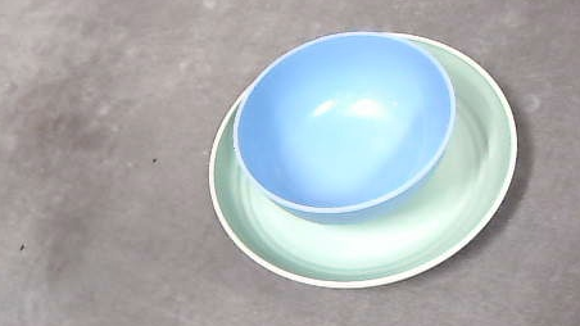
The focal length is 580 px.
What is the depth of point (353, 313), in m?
0.36
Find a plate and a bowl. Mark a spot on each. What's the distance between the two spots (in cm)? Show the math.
Plate: at (416, 232), depth ≈ 37.1 cm
Bowl: at (344, 118), depth ≈ 43.0 cm
Offset across the image ≈ 9.4 cm
Depth offset = 43.0 - 37.1 = 5.9 cm
Total distance = sqrt(offset across the image^2 + depth offset^2) = sqrt(9.4^2 + 5.9^2) = 11.1 cm
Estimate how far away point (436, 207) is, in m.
0.38
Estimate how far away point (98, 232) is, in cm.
43.9
